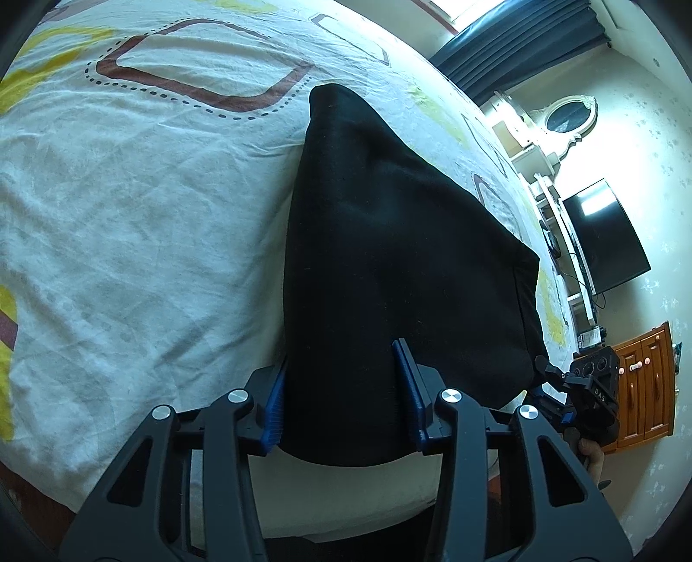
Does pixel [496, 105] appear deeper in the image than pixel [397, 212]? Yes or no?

Yes.

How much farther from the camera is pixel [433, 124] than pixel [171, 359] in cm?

35.1 centimetres behind.

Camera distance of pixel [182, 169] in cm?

The depth is 12.9 centimetres.

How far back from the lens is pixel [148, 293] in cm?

10.0 centimetres, roughly.

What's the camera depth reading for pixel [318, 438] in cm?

The depth is 8.6 centimetres.

